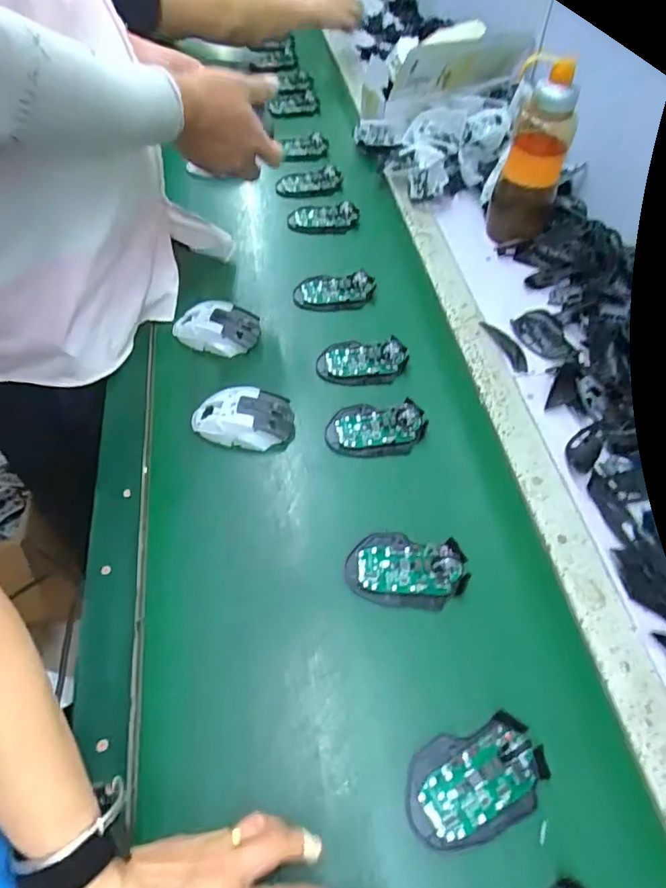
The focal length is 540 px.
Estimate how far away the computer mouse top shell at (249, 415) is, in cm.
61.7
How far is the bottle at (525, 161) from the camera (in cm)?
76.9
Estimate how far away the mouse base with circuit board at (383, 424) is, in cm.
61.9
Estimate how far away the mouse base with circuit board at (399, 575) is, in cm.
51.8
